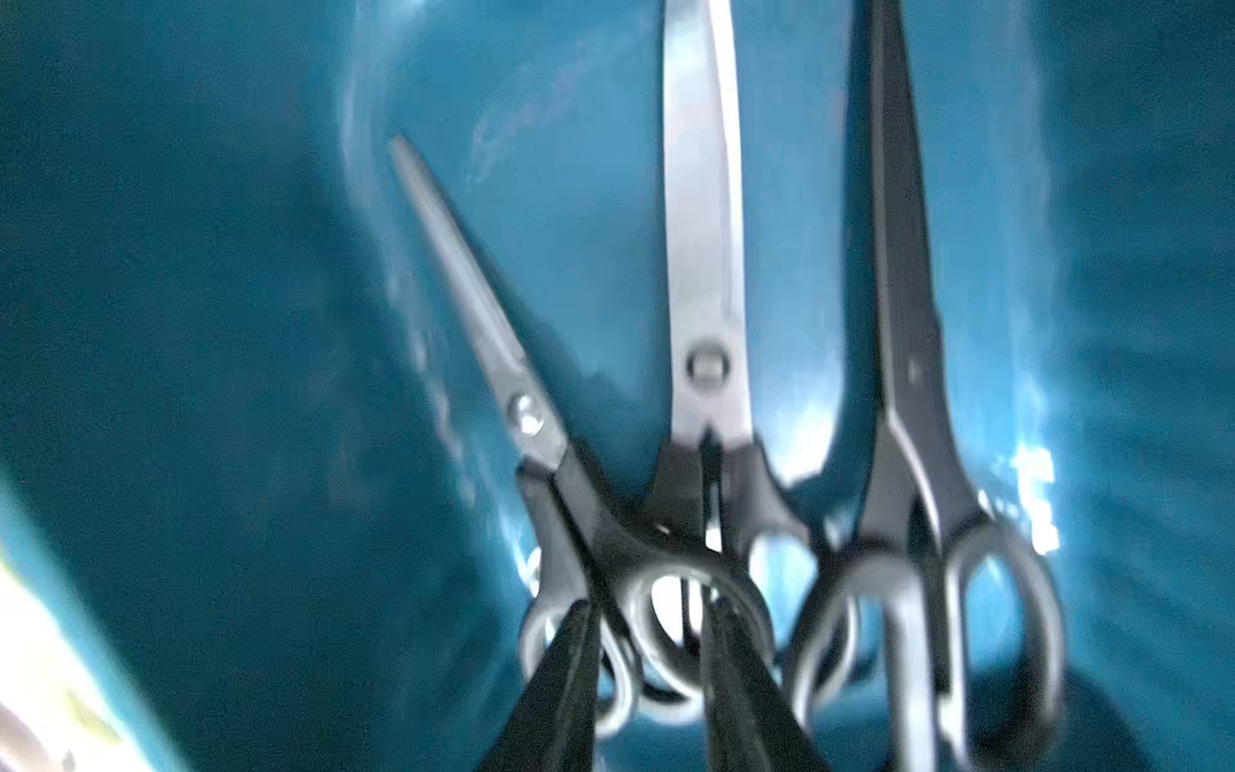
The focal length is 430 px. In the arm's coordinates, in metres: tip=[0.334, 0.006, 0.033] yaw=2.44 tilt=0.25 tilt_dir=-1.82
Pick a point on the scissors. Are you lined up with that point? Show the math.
Scissors: at (915, 470)
Where the gripper would land: (628, 601)
Gap right in the image ~ 0.062 m
Gap up in the image ~ 0.032 m
Image right, in the arm's axes = (cos(yaw), sin(yaw)) = (cos(2.44), sin(2.44)) = (-0.764, 0.645)
Image up, in the arm's axes = (-sin(yaw), cos(yaw)) = (-0.645, -0.764)
Move = gap right * image right + gap up * image up = 0.062 * (-0.764, 0.645) + 0.032 * (-0.645, -0.764) = (-0.068, 0.016) m
Target = tip + move = (0.334, 0.006) + (-0.068, 0.016) = (0.266, 0.022) m
Length of the move = sqrt((-0.068)**2 + 0.016**2) = 0.070 m
Lined up (within 0.02 m)? 0.070 >= 0.02, so no
